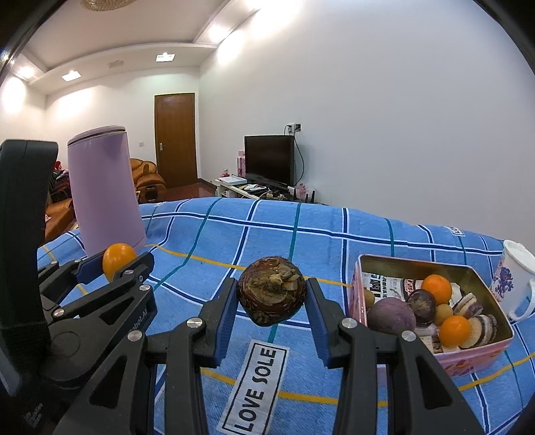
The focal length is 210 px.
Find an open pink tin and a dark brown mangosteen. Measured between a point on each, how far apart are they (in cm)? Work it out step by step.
Open pink tin: at (359, 294), depth ≈ 18.0 cm
Dark brown mangosteen: at (272, 294), depth ≈ 10.5 cm
Difference across the image ≈ 9.2 cm
Depth difference = 18.0 − 10.5 = 7.5 cm
Total distance = √(difference across the image² + depth difference²) = √(9.2² + 7.5²) = 11.9 cm
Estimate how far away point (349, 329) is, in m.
0.070
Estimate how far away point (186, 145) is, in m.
3.889
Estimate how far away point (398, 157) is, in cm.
103.9
